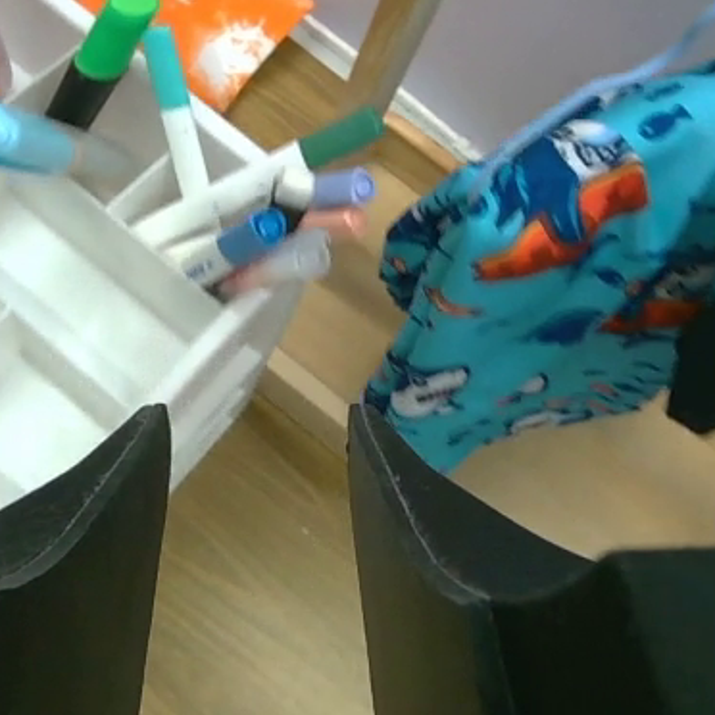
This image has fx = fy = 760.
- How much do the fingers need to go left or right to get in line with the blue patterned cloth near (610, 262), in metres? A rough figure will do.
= right 0.13
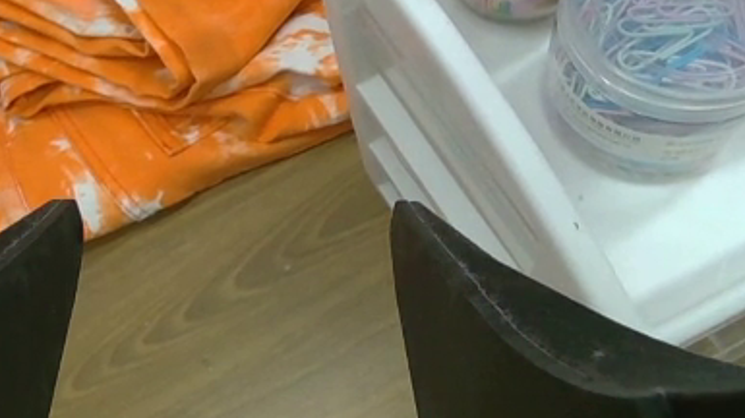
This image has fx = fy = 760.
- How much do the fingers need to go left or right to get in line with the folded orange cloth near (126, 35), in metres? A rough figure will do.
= left 0.08
